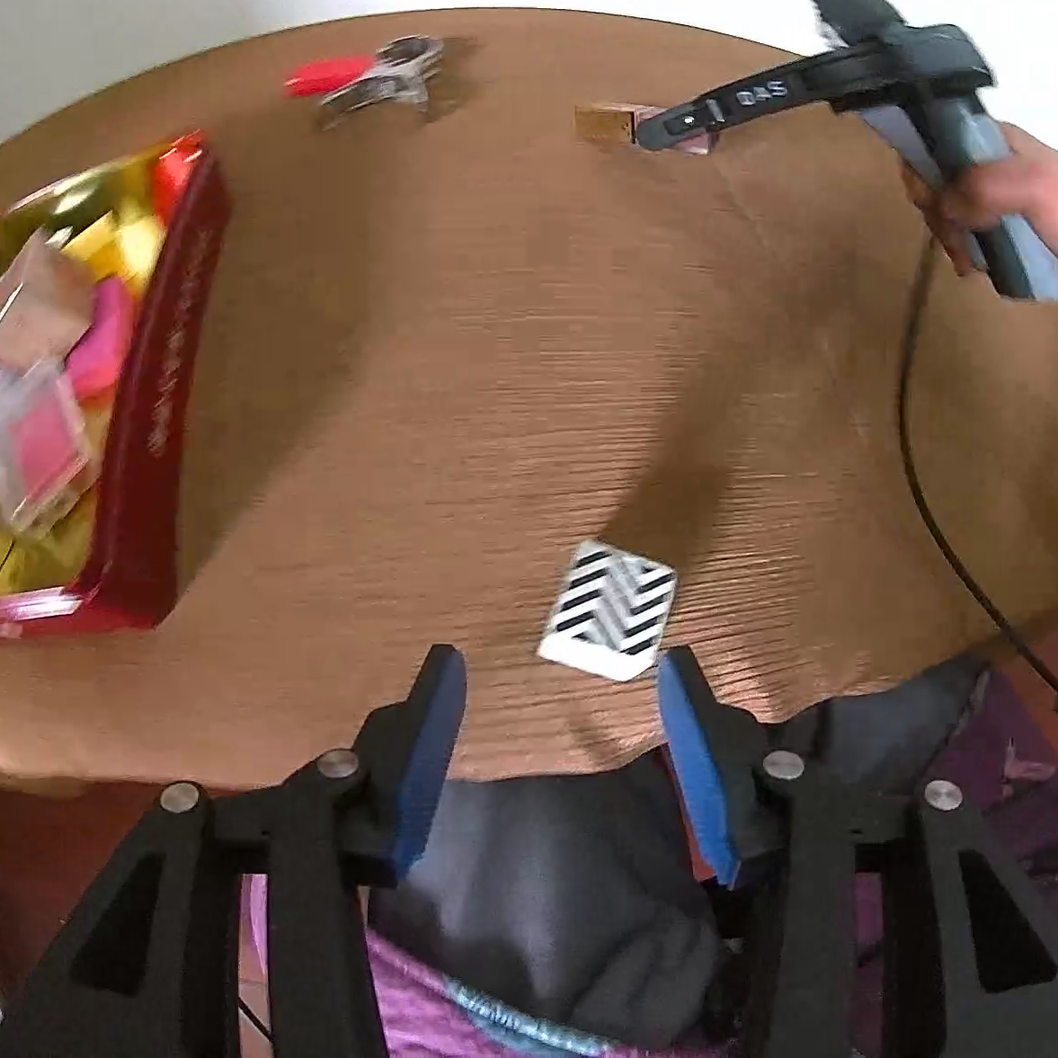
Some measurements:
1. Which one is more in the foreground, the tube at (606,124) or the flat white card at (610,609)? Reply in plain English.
Closer: the flat white card
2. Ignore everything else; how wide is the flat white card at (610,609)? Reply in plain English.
4 cm
